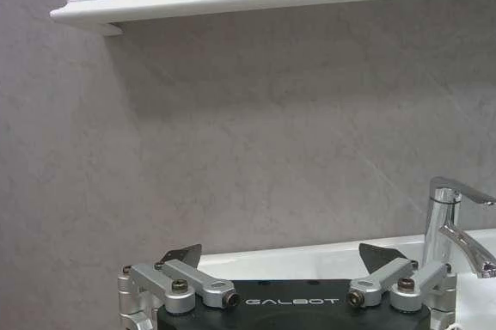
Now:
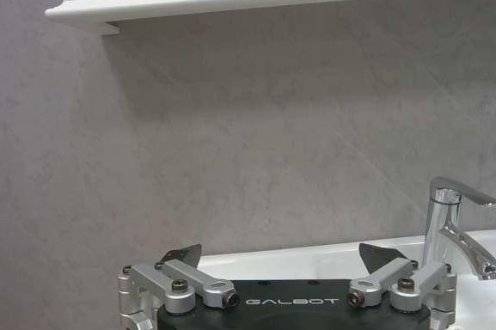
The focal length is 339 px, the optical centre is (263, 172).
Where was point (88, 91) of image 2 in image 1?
[90, 91]
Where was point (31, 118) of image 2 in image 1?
[34, 118]
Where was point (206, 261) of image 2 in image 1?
[207, 261]
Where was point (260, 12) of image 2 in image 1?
[262, 13]
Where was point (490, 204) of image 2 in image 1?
[489, 203]
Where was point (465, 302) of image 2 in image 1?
[464, 301]
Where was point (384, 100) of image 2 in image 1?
[384, 100]
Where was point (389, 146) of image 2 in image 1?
[389, 146]
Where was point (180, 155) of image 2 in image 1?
[182, 155]
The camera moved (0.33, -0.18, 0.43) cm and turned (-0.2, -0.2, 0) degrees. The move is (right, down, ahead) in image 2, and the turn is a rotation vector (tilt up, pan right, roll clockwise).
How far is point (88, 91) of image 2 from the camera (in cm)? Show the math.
Match in image 1: (90, 91)
Lens distortion: small
With the camera's turn undone = (90, 91) rotated by (0.2, 0.2, 0) degrees = (91, 90)
Parallax in x = 91 - 88 = 3 px, too small to triangulate
Depth ~ 50.8 cm
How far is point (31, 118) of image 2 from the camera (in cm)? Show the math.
Match in image 1: (34, 118)
Lens distortion: small
With the camera's turn undone = (34, 118) rotated by (0.2, 0.2, 0) degrees = (36, 117)
Parallax in x = 36 - 31 = 5 px, too small to triangulate
Depth ~ 51.8 cm
